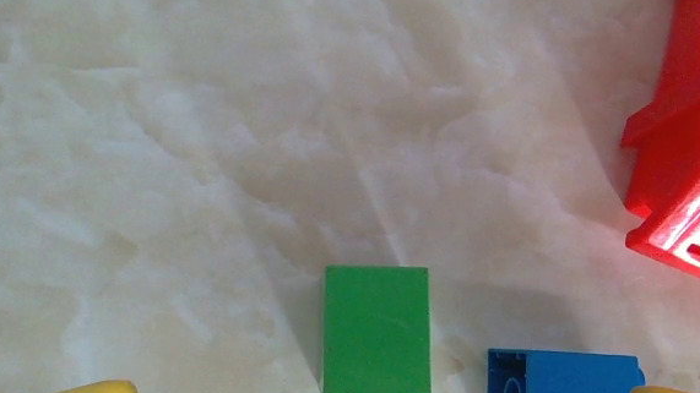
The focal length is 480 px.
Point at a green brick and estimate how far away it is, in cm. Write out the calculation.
Location: (376, 332)
Edge pixels: (321, 339), (429, 339)
Size in pixels = 429 - 321 = 108 px
Actual size ≈ 3.2 cm
Distance from the camera = focal length · actual size / size in pixels = 480 · 3.2 / 108 = 14.2 cm
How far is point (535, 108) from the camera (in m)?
0.203
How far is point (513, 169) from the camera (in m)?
0.195
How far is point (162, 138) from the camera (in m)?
0.175
